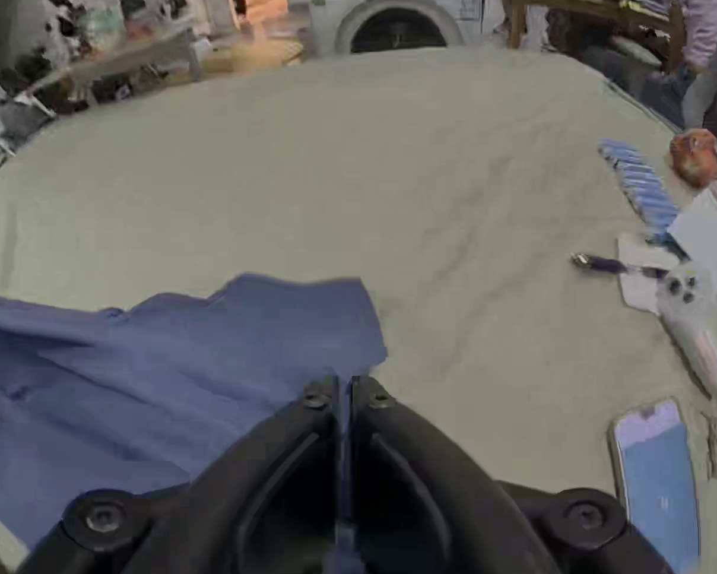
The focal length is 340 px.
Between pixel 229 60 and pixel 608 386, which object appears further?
pixel 229 60

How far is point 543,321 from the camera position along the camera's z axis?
10.09 inches

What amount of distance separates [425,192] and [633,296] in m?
0.25

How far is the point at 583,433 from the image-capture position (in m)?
0.20

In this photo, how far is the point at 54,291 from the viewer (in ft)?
1.08

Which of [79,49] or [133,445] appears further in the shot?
[79,49]

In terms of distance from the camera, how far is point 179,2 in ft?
7.51

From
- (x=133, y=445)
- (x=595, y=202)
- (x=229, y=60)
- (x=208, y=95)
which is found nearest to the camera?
(x=133, y=445)

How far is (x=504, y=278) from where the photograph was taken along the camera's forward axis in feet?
0.94

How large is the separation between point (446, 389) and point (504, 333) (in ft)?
0.22

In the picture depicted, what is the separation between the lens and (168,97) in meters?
0.75

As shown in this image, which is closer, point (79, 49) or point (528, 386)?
point (528, 386)

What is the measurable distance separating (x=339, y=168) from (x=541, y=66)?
63.4cm

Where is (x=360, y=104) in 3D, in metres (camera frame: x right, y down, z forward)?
(0.006, -0.320, 0.534)

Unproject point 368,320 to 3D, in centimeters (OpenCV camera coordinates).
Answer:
(0.8, 2.6, 26.2)

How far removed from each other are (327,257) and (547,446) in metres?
0.25

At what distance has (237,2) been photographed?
165.90 inches

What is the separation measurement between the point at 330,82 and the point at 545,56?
0.60m

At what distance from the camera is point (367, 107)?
20.48 inches

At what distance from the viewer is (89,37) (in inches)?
27.37

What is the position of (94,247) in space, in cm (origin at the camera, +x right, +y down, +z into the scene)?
(-36.8, -4.1, 37.4)

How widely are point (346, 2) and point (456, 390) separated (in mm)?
1164

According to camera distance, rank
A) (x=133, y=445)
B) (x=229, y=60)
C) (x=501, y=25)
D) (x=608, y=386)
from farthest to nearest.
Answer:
1. (x=229, y=60)
2. (x=501, y=25)
3. (x=608, y=386)
4. (x=133, y=445)
